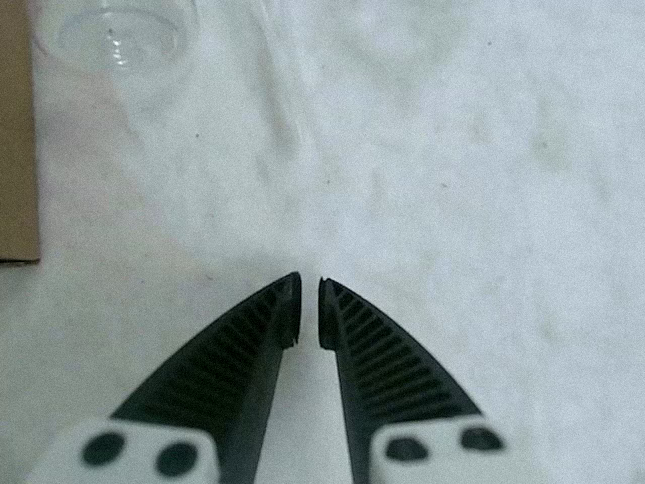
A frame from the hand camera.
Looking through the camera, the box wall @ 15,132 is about 155 mm away.
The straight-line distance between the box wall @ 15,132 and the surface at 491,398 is 209 mm.
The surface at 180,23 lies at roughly 186 mm from the camera.
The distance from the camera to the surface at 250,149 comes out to 193 mm.
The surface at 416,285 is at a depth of 198 mm.
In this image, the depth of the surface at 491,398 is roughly 196 mm.
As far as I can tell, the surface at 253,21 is 195 mm from the camera.
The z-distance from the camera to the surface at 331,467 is 182 mm.
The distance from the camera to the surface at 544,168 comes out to 215 mm.
